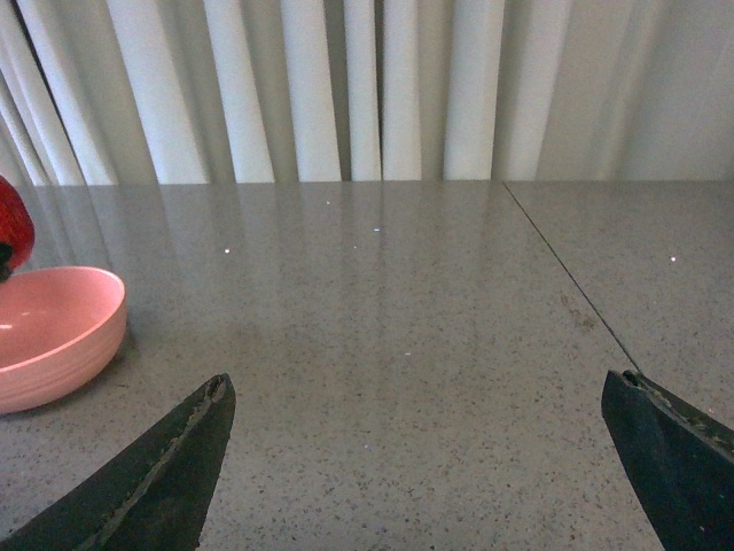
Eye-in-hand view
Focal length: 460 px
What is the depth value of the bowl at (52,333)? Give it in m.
0.370 m

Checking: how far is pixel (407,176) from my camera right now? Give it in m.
0.710 m

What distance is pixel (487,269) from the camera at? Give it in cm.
46.9 cm

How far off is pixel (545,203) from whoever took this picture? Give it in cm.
62.5 cm

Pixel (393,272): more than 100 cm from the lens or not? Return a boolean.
false

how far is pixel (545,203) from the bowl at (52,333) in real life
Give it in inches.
22.9 in

